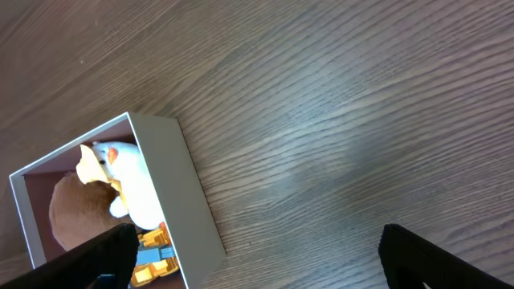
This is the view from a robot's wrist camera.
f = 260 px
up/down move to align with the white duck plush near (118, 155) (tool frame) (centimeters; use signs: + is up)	-7
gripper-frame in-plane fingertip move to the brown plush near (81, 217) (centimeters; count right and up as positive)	[-20, -13]
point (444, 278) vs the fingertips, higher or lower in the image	lower
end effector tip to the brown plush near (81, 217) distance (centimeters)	29
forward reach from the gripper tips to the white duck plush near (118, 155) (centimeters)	20
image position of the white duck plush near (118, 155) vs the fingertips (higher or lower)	higher
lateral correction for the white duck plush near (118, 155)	left
